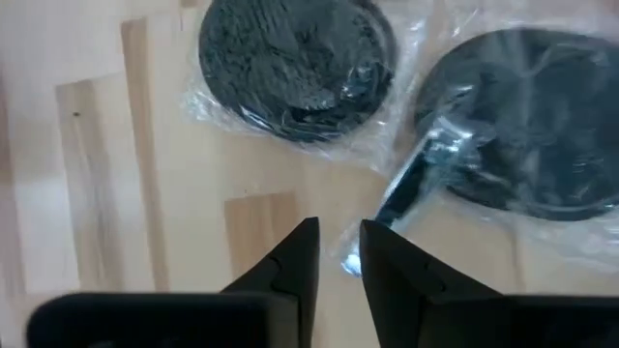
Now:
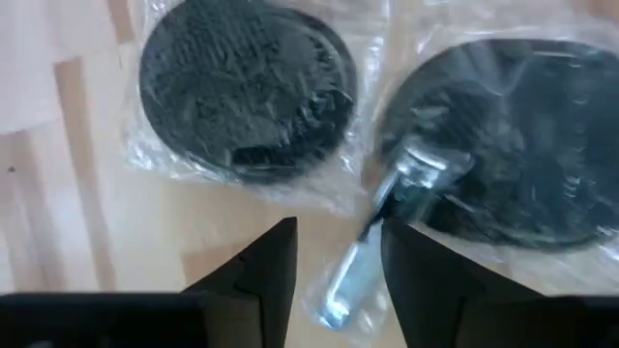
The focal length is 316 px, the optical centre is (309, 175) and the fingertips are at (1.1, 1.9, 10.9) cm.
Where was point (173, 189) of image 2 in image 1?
[224, 140]
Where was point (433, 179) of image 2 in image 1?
[458, 145]
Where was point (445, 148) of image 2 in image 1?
[472, 119]
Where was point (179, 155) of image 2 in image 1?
[230, 111]
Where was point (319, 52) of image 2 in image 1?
[366, 28]
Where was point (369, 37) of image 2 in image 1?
[412, 18]
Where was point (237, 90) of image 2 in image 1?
[288, 57]
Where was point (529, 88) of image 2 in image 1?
[551, 74]
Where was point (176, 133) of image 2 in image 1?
[229, 92]
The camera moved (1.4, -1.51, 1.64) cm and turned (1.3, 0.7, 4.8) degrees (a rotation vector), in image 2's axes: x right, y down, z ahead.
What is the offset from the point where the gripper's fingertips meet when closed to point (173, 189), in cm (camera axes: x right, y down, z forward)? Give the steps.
Same point in image 1: (224, 140)
Lens distortion: small
With the camera's turn undone = (224, 140) rotated by (-1.3, -0.7, -4.8) degrees = (218, 155)
Disparity in x = 218 - 173 = 45 px
Pixels from centre = 218 - 309 = -91 px
Depth = (focal length * move right - pixels from centre * move ahead) / disparity = (316 * 1.4 - (-91) * 1.64) / 45 = (442.4 - (-149.24)) / 45 = 591.64 / 45 = 13.1 cm
Right of the camera = (x - centre x) * depth / focal length = (173 - 309) * 13.1 / 316 = -5.6 cm
Down from the camera = (y - centre y) * depth / focal length = (189 - 175) * 13.1 / 316 = 0.6 cm
From the fingertips = (right, down, depth) - fingertips = (-5.6, 0.6, 13.1) - (1.1, 1.9, 10.9) = (-6.7, -1.3, 2.2) cm
Would the fingertips close on that exact spot? no
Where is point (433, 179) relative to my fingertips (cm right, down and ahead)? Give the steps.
Same point in image 1: (458, 145)
Lens distortion: small
With the camera's turn undone = (458, 145) rotated by (-1.3, -0.7, -4.8) degrees = (450, 140)
Disparity in y = 140 - 179 = -39 px
Pixels from centre = 140 - 175 = -35 px
Depth = (focal length * move down - pixels from centre * move ahead) / disparity = (316 * (-1.51) - (-35) * 1.64) / (-39) = (-477.16 - (-57.4)) / (-39) = -419.76 / (-39) = 10.8 cm
Right of the camera = (x - centre x) * depth / focal length = (433 - 309) * 10.8 / 316 = 4.2 cm
Down from the camera = (y - centre y) * depth / focal length = (179 - 175) * 10.8 / 316 = 0.1 cm
From the fingertips = (right, down, depth) - fingertips = (4.2, 0.1, 10.8) - (1.1, 1.9, 10.9) = (3.1, -1.8, -0.1) cm
Would the fingertips close on that exact spot? maybe
